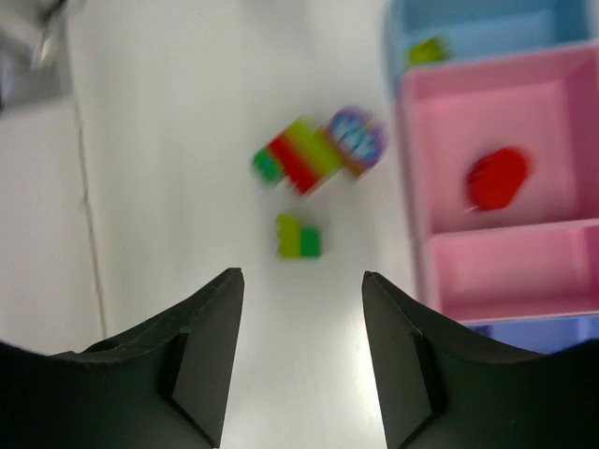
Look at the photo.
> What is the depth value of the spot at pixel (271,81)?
42 cm.
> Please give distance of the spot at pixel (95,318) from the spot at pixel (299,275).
24 cm.
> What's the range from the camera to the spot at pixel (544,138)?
38 cm.
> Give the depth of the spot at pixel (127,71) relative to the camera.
44 cm.
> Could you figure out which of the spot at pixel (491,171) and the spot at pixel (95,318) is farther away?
The spot at pixel (95,318).
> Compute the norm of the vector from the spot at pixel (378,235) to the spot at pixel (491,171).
13 cm.
